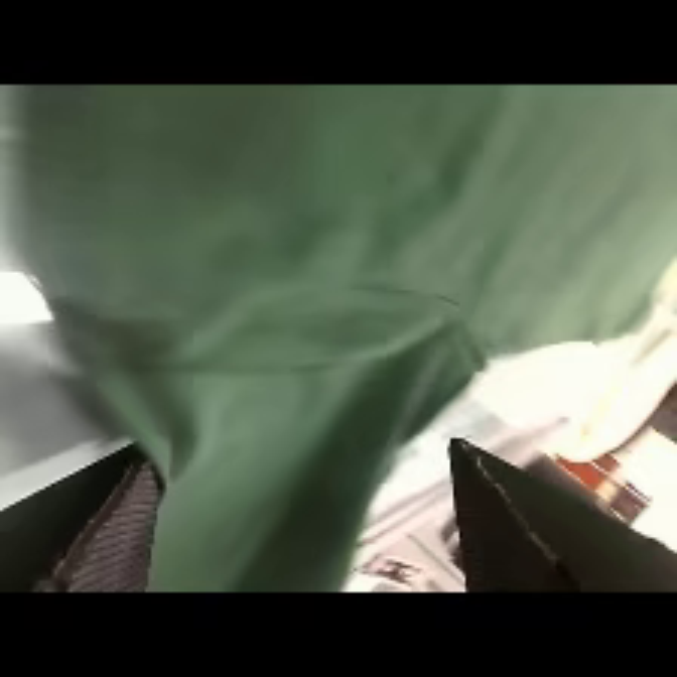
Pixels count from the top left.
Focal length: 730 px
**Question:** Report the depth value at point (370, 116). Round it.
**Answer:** 17 centimeters.

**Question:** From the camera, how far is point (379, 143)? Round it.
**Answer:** 18 centimeters.

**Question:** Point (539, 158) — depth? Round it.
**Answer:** 26 centimeters.

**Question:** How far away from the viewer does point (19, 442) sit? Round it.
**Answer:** 15 centimeters.

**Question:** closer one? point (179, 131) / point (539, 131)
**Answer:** Point (179, 131).

